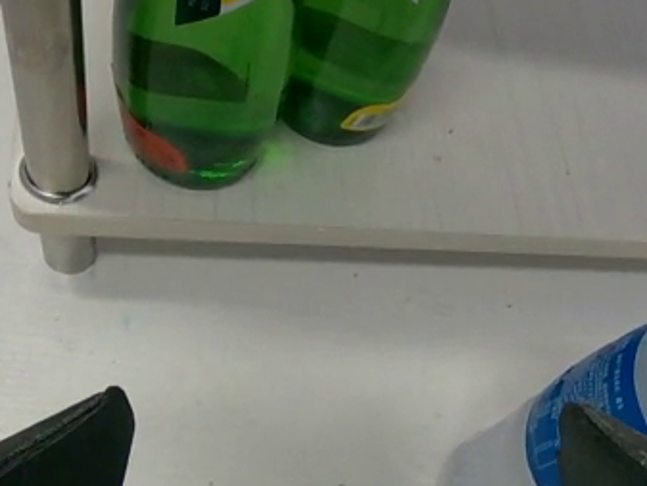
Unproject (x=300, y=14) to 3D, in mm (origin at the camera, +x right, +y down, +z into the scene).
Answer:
(-8, -81, 280)

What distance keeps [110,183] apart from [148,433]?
0.113 metres

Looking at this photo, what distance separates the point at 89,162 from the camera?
31.9cm

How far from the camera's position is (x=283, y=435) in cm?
35.6

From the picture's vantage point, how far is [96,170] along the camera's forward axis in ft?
1.082

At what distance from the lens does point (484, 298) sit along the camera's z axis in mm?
421

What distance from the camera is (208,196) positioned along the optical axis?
0.336 metres

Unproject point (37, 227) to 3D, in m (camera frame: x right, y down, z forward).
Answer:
(-0.119, -0.006, 0.322)

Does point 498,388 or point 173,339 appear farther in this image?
point 498,388

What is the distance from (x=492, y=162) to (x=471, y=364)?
107 millimetres

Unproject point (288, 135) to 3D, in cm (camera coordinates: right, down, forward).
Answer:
(-1.6, -5.0, 36.2)

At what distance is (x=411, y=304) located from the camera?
0.408 metres

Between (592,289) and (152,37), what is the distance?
0.297m

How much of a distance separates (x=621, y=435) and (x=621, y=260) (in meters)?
0.369

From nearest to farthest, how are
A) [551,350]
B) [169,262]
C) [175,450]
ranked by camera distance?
[175,450], [169,262], [551,350]

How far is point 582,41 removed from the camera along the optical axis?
1.470 ft

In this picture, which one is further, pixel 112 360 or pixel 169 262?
pixel 169 262

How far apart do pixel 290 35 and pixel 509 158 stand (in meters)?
0.155

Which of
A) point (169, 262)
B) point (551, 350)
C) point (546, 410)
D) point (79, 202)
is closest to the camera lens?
point (546, 410)

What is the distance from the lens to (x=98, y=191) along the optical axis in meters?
0.325

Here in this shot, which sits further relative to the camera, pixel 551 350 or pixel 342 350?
pixel 551 350

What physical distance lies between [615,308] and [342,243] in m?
0.190

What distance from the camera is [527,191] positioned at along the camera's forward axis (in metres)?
0.382
